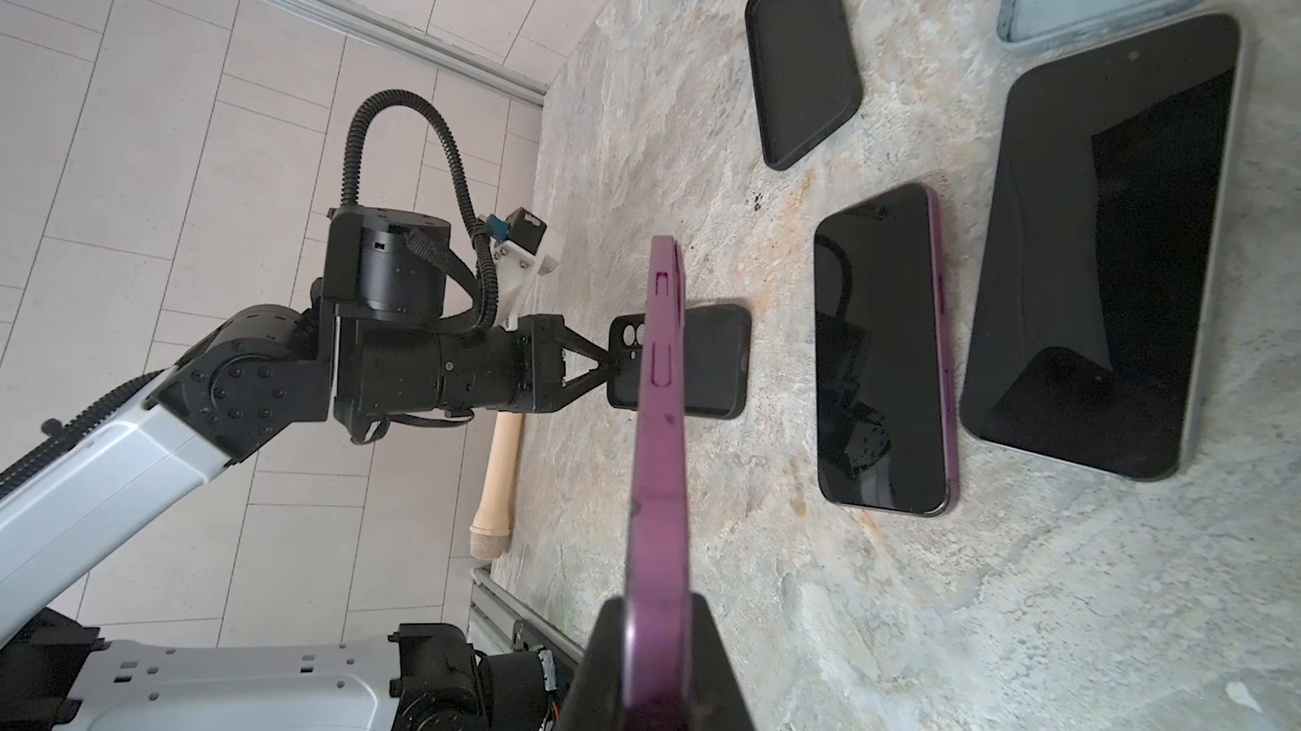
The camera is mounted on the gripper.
(1) Suppose the slimmer purple-edged phone at (881, 345) and the large black-screened phone at (1105, 246) switched positions. On which side of the slimmer purple-edged phone at (881, 345) would the large black-screened phone at (1105, 246) then be, right or left?
Solution: left
(2) If this image were projected onto a thin translucent screen, which side of the large black-screened phone at (1105, 246) would the slimmer purple-edged phone at (881, 345) seem to be on, right or left, to someone standing behind the screen?
Solution: right
